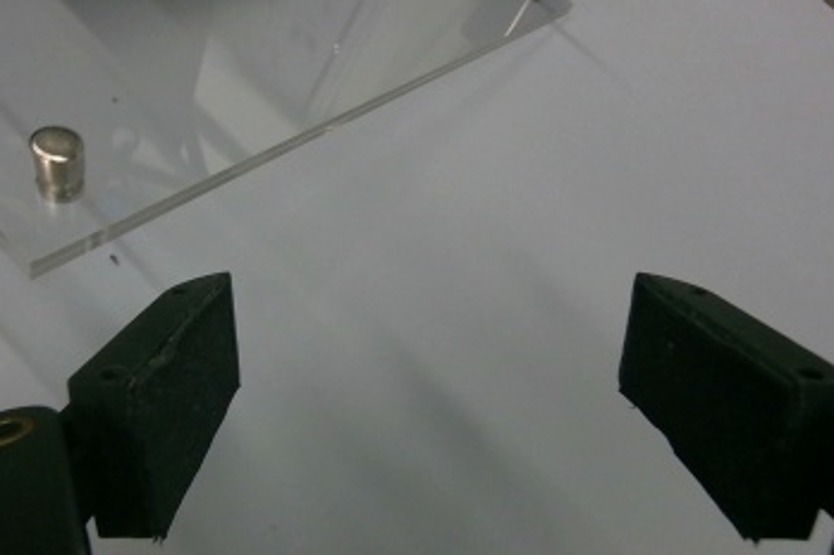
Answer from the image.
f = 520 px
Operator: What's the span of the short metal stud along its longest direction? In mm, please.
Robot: Looks like 19 mm.
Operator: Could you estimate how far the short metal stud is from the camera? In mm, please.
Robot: Its depth is about 127 mm.
